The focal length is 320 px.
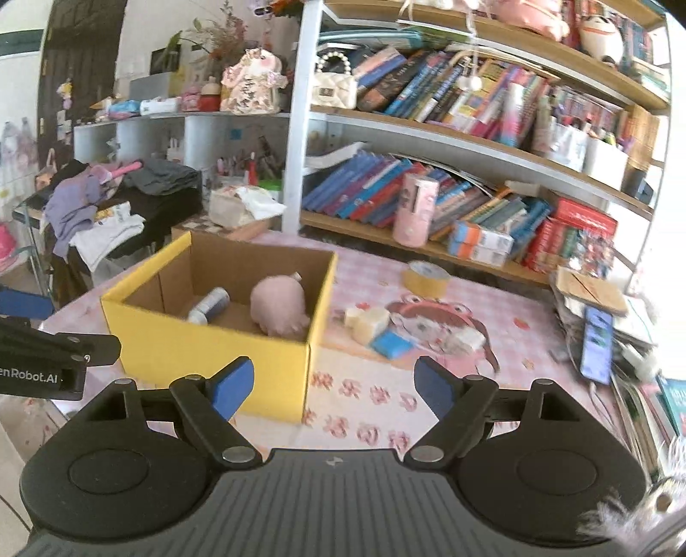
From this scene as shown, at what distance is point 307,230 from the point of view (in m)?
0.85

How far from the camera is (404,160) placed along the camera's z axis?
0.74m

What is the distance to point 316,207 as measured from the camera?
0.85 metres

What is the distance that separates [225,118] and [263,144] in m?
0.23

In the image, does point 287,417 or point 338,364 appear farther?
point 338,364

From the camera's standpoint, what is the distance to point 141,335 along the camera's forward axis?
0.29 metres

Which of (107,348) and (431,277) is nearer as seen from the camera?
(107,348)

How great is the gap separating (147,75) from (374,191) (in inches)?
47.18

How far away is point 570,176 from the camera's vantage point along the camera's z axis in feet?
1.76

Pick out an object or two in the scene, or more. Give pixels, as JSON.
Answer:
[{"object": "bookshelf", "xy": [472, 146]}]

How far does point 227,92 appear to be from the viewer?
2.359 feet

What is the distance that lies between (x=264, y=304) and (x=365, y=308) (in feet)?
0.65

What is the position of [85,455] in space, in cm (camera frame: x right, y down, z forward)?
(-5.1, 3.5, 4.4)

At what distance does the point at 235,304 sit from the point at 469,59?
2.461ft

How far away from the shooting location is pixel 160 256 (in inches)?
15.41

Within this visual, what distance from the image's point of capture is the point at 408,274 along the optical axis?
2.074 feet

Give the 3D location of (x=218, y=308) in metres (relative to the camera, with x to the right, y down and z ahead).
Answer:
(-0.176, 0.036, 0.470)

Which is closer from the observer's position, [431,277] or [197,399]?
[197,399]
